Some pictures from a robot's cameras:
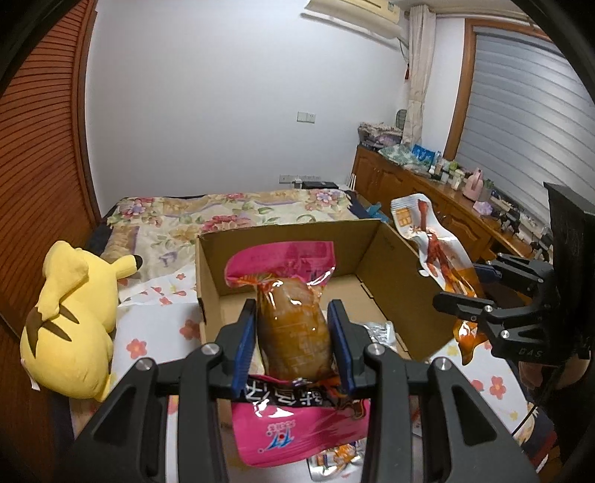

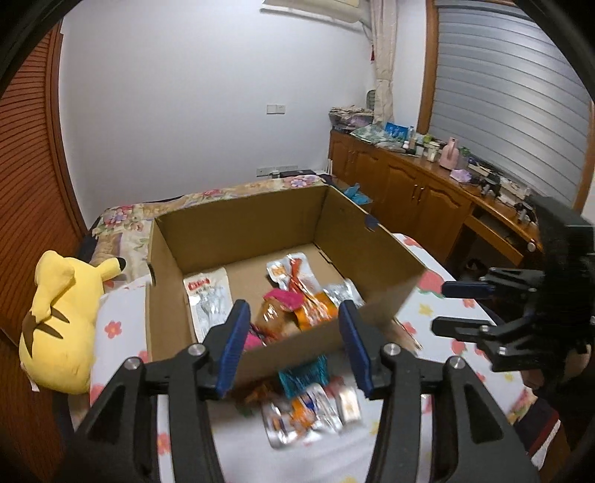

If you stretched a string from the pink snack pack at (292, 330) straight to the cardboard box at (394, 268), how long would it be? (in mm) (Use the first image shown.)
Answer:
315mm
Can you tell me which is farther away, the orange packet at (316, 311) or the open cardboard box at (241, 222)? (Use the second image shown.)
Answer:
the open cardboard box
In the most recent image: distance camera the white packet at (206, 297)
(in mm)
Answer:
330mm
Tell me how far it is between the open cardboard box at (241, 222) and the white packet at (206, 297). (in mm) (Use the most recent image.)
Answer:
134mm
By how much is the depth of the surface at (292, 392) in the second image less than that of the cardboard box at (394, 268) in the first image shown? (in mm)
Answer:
134mm
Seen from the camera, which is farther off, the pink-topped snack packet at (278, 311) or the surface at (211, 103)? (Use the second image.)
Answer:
the surface at (211, 103)
